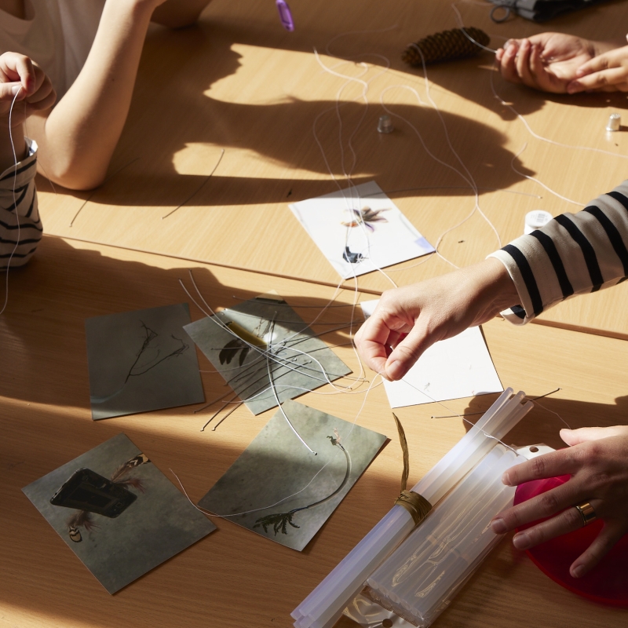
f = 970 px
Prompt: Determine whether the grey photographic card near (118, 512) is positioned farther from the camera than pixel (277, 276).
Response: No

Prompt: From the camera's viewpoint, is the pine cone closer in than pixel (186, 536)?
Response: No

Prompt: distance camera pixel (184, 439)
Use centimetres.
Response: 68.9

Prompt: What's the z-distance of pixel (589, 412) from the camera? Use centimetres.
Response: 68.8

